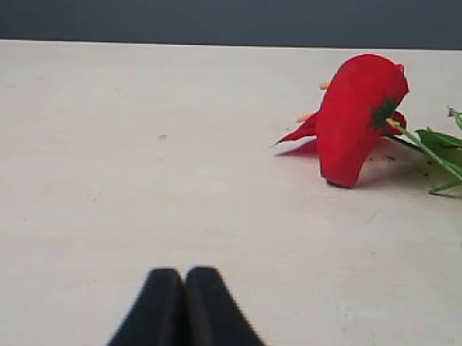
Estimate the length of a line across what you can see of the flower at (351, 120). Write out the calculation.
Physical span ≈ 8.4 cm
Edges: (319, 158), (400, 64)
Span in the image = sqrt((400 - 319)^2 + (158 - 64)^2) = 124 px
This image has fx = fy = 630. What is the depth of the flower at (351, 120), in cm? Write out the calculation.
Depth = focal length * physical span / span in the image = 630 * 8.4 / 124 = 42.7 cm
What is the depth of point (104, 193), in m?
0.443
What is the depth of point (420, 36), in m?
0.888
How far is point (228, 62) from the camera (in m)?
0.637
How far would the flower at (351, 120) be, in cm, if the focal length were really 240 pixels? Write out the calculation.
Depth = focal length * physical span / span in the image = 240 * 8.4 / 124 = 16.3 cm
